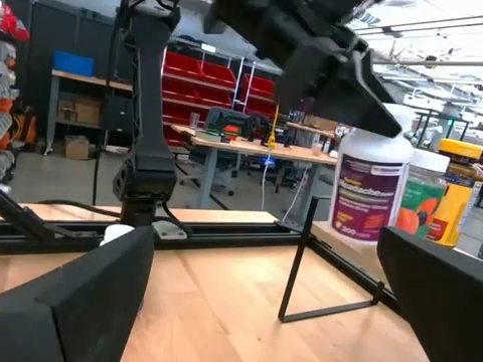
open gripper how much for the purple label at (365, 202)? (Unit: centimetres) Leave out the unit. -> 6.5
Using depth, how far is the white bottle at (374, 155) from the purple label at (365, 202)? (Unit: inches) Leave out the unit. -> 2.0
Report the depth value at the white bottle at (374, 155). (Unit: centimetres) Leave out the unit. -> 31.9
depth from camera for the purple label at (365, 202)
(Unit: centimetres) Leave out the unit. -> 33.8
